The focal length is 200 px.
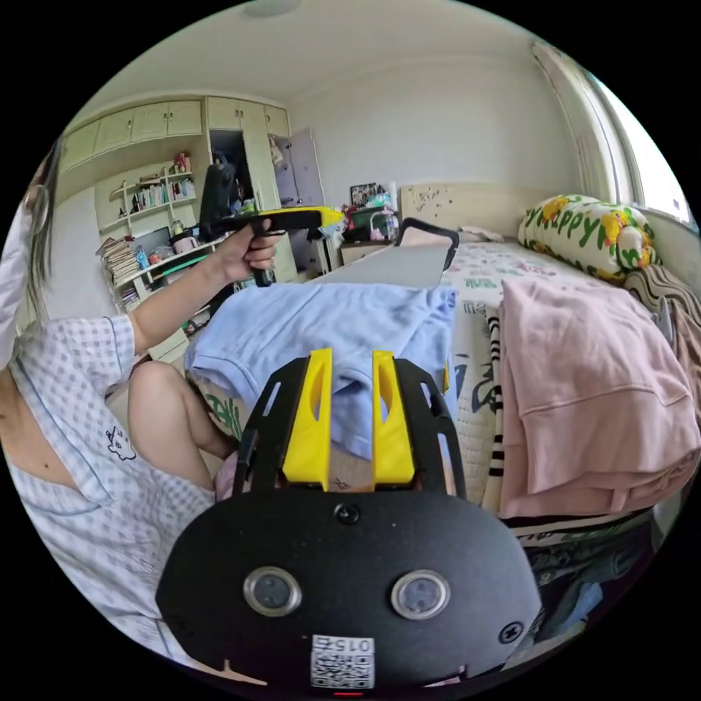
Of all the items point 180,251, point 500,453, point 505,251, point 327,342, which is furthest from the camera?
point 180,251

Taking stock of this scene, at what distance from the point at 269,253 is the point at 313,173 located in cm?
330.2

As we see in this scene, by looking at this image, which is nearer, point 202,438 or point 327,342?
point 327,342

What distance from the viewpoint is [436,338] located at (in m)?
0.32

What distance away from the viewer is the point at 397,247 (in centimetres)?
163.9

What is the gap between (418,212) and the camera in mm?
2046

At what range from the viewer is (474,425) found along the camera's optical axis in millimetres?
213

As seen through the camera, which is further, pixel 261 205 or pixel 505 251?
pixel 261 205

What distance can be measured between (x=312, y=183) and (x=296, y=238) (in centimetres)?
92.9

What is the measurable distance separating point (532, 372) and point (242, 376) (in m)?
0.43

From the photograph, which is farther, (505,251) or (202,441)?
(505,251)

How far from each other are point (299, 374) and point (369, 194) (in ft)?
9.83

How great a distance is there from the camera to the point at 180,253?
1.64 meters

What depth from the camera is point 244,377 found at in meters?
0.34

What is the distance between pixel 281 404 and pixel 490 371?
0.985ft

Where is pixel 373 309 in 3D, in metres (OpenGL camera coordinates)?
(0.049, 0.089, -0.410)

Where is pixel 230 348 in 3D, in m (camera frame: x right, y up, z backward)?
(-0.269, 0.012, -0.418)

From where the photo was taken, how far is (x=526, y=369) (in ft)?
0.62

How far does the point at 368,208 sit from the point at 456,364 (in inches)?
95.12

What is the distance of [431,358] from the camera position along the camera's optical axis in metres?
0.28

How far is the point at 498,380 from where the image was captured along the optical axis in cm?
23.8

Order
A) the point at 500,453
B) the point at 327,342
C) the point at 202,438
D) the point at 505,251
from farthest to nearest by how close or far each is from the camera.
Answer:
the point at 505,251 > the point at 202,438 > the point at 327,342 > the point at 500,453

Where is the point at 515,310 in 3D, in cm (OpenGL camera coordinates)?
(27.1, 7.0, -26.4)
